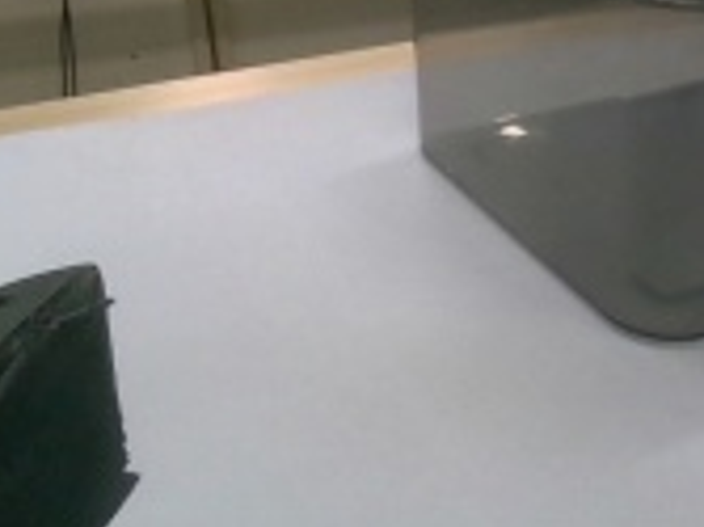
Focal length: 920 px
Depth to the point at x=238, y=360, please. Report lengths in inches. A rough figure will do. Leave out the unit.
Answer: 10
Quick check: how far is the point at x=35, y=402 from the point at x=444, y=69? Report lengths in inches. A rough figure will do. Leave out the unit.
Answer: 10
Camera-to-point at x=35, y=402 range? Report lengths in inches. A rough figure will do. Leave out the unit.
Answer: 3
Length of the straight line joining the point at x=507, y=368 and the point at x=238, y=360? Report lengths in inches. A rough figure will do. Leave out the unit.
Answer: 3
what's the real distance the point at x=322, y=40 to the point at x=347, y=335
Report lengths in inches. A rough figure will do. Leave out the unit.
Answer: 56
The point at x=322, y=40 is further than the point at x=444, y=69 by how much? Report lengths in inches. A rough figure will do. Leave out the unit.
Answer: 51
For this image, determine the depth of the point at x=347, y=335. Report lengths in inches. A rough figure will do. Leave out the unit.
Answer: 10
